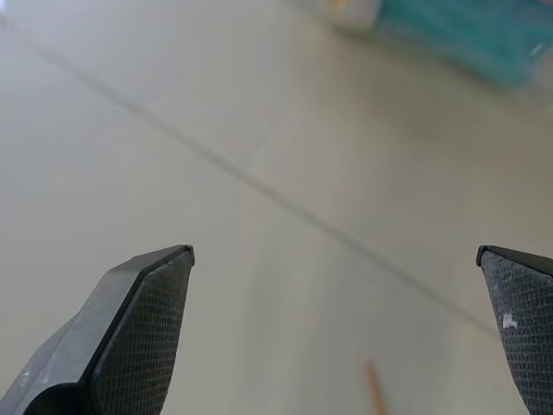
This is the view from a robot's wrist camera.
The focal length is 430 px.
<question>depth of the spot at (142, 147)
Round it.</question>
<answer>It's about 0.26 m away.</answer>
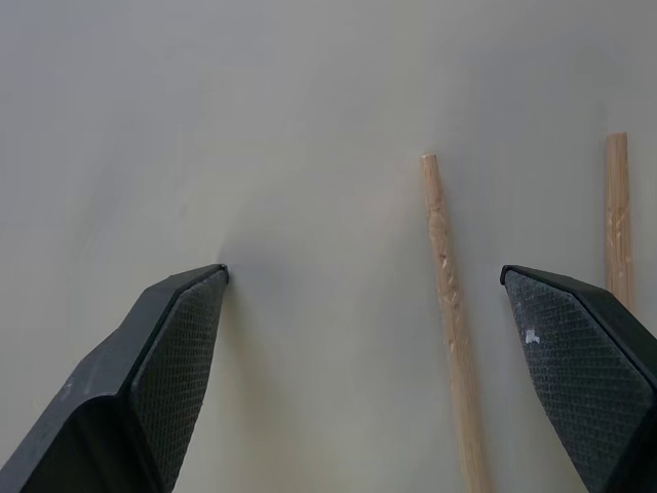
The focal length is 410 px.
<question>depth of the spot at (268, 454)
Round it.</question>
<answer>It's about 0.10 m away.</answer>
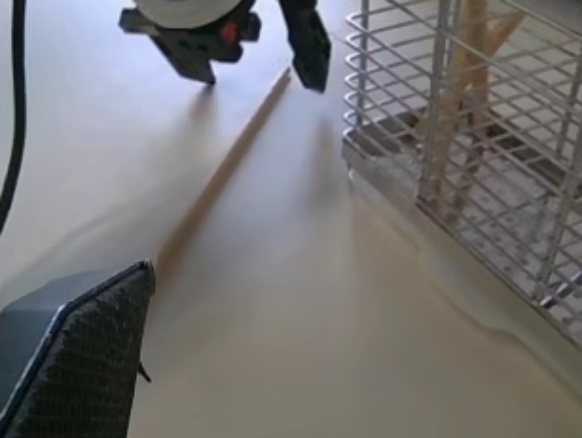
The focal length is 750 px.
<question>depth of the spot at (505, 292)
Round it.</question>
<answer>It's about 0.30 m away.</answer>
